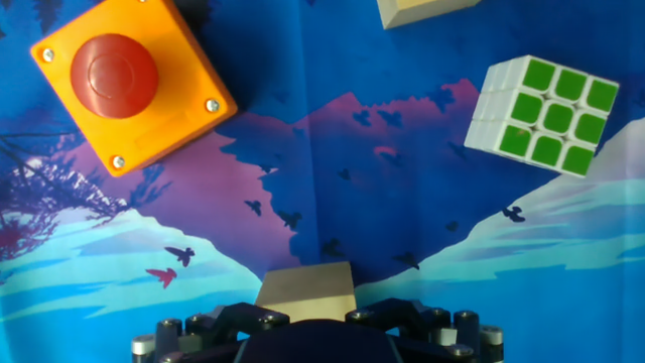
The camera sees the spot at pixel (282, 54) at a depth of 12 in.
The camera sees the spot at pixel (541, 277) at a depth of 13 in.
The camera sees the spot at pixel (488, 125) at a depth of 11 in.
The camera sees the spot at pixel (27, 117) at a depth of 12 in.
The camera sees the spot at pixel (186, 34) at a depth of 10 in.
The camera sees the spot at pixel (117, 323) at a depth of 13 in.
